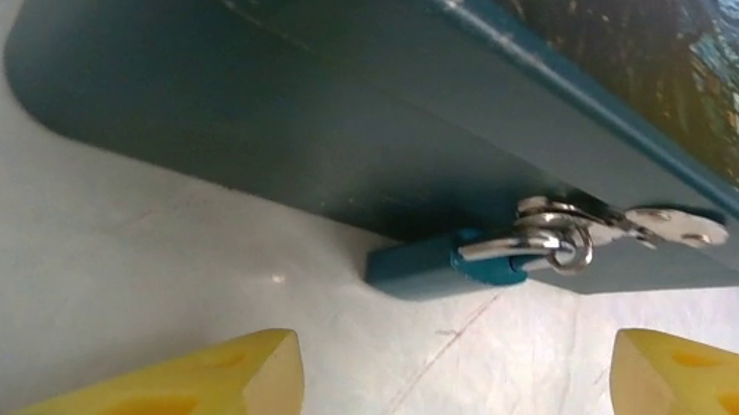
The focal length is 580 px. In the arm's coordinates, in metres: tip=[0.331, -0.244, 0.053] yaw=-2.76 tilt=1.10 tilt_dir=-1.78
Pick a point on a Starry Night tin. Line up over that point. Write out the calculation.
Starry Night tin: at (433, 69)
Spot straight below the gripper: (331, 364)
Gap right in the image ≈ -0.041 m, ignoring height (the point only appears right of the landing spot because of the viewpoint)
Gap up in the image ≈ 0.025 m
Image right, in the arm's axes = (cos(yaw), sin(yaw)) = (cos(-2.76), sin(-2.76)) = (-0.928, -0.372)
Image up, in the arm's axes = (-sin(yaw), cos(yaw)) = (0.372, -0.928)
Move = gap right * image right + gap up * image up = -0.041 * (-0.928, -0.372) + 0.025 * (0.372, -0.928) = (0.047, -0.008) m
Goal = tip + move = (0.331, -0.244) + (0.047, -0.008) = (0.378, -0.252) m
Length of the move = sqrt(0.047^2 + (-0.008)^2) = 0.048 m
Already lined up (within 0.02 m)? 0.048 >= 0.02, so no
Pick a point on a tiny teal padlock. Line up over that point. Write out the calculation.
Tiny teal padlock: at (429, 262)
Spot straight below the gripper: (331, 364)
Gap right in the image ≈ 0.007 m
Gap up in the image ≈ 0.019 m
Image right, in the arm's axes = (cos(yaw), sin(yaw)) = (cos(-2.76), sin(-2.76)) = (-0.928, -0.372)
Image up, in the arm's axes = (-sin(yaw), cos(yaw)) = (0.372, -0.928)
Move = gap right * image right + gap up * image up = 0.007 * (-0.928, -0.372) + 0.019 * (0.372, -0.928) = (0.001, -0.020) m
Goal = tip + move = (0.331, -0.244) + (0.001, -0.020) = (0.332, -0.264) m
Length of the move = sqrt(0.001^2 + (-0.020)^2) = 0.02002 m
Already lined up (within 0.02 m)? 0.02002 >= 0.02, so no
